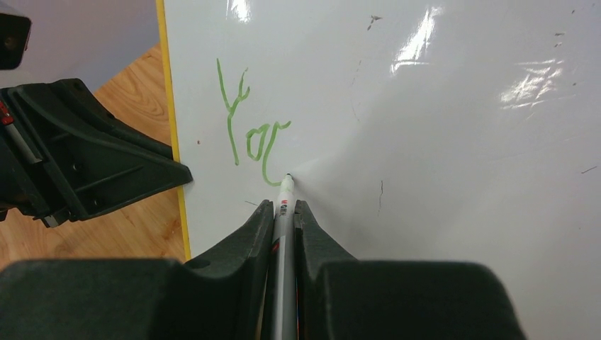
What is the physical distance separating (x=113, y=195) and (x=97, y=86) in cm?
42.2

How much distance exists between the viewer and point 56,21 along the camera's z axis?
460 mm

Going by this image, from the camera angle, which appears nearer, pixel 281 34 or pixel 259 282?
pixel 259 282

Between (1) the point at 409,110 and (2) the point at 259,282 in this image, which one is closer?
(2) the point at 259,282

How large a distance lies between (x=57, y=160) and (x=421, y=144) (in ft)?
0.776

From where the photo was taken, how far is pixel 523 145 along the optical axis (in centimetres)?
13.9

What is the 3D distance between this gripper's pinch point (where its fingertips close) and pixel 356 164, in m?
0.053

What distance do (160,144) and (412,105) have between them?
0.189m

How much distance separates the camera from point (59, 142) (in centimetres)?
21.3

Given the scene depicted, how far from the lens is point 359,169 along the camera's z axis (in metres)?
0.178

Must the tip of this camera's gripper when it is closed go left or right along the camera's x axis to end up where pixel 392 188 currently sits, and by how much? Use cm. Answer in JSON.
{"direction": "right", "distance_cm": 6.1}

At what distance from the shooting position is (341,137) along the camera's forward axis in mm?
173

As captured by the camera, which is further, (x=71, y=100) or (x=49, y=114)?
(x=71, y=100)

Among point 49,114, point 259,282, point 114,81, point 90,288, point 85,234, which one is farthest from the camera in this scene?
point 114,81

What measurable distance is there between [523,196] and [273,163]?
0.137m

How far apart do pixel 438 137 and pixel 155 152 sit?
0.654ft

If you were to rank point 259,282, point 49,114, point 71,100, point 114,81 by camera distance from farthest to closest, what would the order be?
1. point 114,81
2. point 71,100
3. point 49,114
4. point 259,282

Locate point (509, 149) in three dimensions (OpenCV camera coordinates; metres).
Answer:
(0.100, -0.009, 0.143)

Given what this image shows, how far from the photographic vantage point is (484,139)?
0.476ft

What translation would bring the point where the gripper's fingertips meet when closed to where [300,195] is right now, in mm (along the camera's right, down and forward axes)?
(8, -2, 50)

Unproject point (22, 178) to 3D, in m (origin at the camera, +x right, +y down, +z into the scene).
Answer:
(-0.186, 0.007, 0.204)

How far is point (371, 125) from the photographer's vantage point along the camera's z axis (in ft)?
0.538

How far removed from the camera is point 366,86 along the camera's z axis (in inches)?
6.13

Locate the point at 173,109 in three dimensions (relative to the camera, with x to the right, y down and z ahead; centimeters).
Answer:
(-8.8, -4.2, 21.5)

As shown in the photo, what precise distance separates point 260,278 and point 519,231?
0.144 meters

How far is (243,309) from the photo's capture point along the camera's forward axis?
69 millimetres

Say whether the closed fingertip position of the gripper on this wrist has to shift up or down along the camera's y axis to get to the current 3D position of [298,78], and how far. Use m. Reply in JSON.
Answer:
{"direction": "up", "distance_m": 0.069}
